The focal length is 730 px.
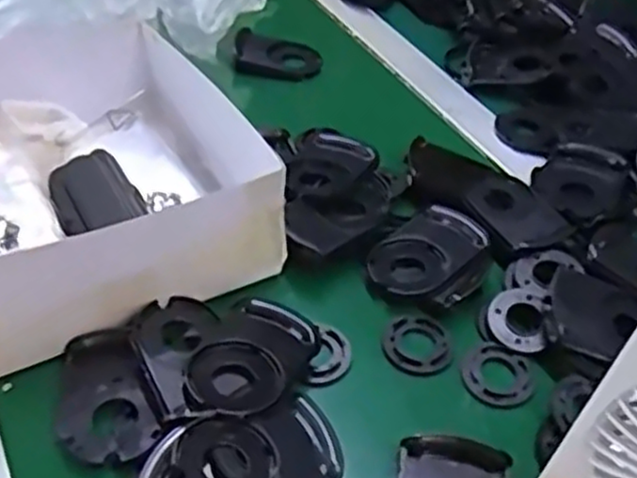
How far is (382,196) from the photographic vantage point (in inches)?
20.76

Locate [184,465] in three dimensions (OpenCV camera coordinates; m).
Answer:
(-0.067, 0.113, 0.362)

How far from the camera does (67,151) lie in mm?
525

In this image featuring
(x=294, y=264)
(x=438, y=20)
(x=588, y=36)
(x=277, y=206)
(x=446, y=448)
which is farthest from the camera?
(x=438, y=20)

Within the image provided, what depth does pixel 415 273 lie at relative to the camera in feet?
1.610

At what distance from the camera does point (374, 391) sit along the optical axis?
1.418 ft

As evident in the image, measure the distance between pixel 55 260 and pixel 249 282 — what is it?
136mm

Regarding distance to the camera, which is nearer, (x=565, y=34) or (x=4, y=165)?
(x=4, y=165)

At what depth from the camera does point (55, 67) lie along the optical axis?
21.08 inches

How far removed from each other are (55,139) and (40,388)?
185 mm

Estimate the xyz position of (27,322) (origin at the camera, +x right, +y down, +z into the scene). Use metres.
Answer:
(-0.158, 0.045, 0.393)

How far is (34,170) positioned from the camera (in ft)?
1.619

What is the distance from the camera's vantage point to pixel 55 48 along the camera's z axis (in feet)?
1.754

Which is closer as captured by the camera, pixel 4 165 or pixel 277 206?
pixel 277 206

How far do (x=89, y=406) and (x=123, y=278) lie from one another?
72 millimetres

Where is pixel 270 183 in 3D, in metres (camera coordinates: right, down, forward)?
(-0.028, -0.032, 0.428)

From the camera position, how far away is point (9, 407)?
40.3 centimetres

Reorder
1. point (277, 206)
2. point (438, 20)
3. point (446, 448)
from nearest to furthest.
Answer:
point (446, 448) < point (277, 206) < point (438, 20)

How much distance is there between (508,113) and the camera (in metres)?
0.642

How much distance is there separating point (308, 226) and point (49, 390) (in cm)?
19.5

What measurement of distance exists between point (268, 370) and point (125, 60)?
282 millimetres

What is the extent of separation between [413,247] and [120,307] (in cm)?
19.9

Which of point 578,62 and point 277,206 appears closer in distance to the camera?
point 277,206
